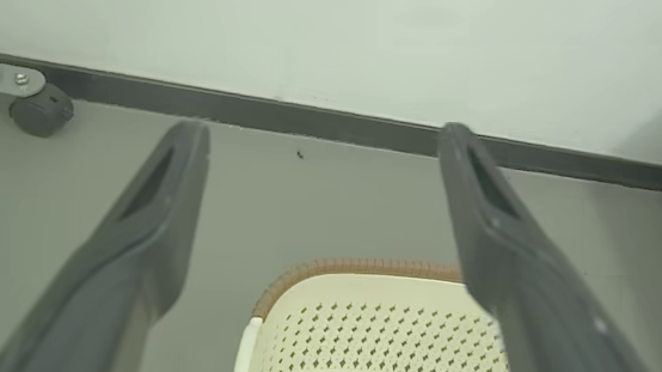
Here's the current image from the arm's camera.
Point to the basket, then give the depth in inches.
(365, 345), 21.1 in
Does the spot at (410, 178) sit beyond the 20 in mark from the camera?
Yes.
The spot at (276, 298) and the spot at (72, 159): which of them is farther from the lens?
The spot at (72, 159).
